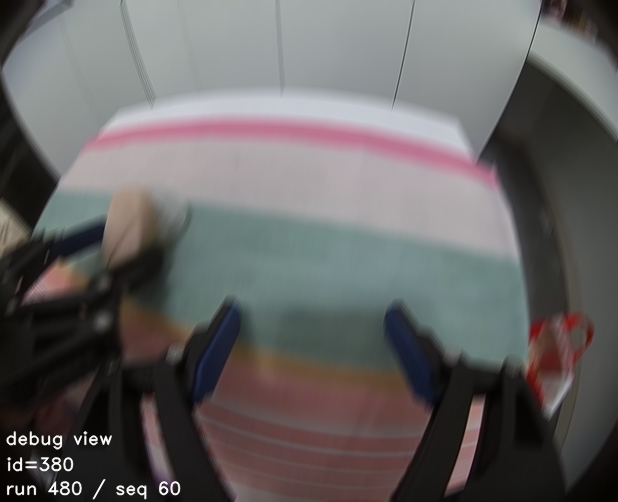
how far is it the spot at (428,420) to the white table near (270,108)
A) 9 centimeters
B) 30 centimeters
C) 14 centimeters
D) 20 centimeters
B) 30 centimeters
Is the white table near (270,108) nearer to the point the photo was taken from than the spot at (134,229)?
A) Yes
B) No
B) No
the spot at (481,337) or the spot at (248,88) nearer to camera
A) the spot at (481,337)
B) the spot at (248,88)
A) the spot at (481,337)
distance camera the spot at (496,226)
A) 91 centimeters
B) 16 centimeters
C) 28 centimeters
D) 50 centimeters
B) 16 centimeters
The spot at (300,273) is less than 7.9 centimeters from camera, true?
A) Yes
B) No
B) No
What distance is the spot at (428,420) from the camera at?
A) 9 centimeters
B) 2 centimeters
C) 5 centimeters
A) 9 centimeters
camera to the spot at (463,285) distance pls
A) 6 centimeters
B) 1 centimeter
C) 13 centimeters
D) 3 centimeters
C) 13 centimeters
